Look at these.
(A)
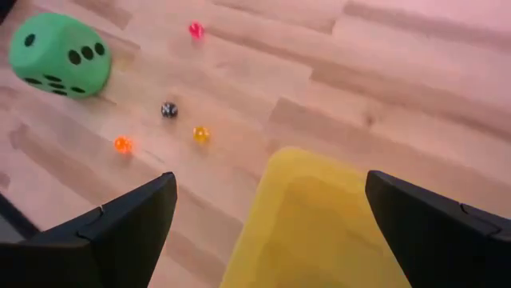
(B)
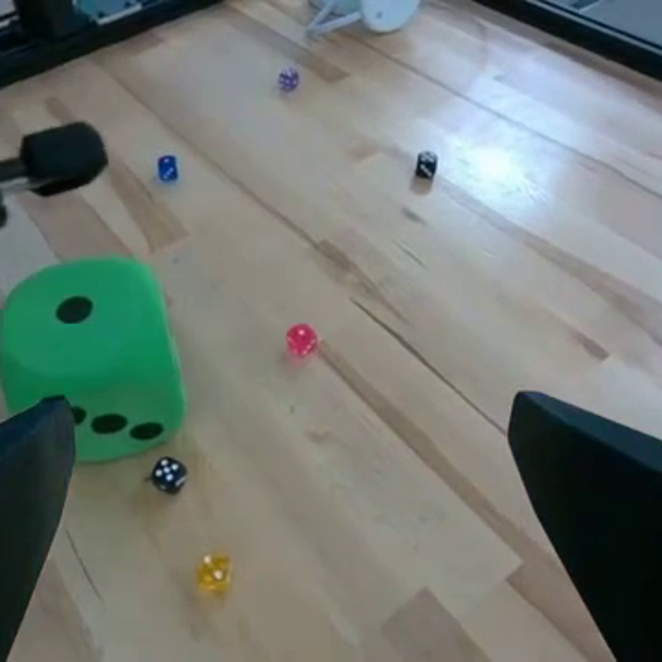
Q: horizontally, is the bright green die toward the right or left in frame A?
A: left
